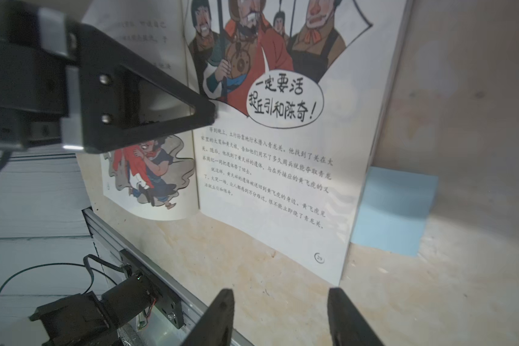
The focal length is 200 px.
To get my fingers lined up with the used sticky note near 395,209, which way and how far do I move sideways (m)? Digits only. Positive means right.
+0.068
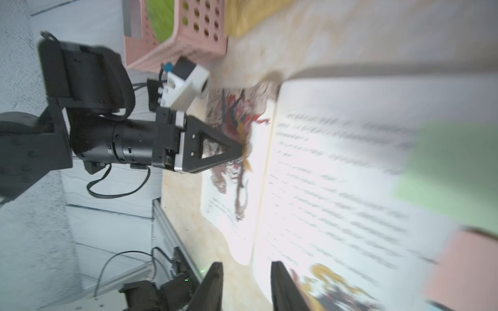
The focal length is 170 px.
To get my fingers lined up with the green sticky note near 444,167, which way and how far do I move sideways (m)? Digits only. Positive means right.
+0.127
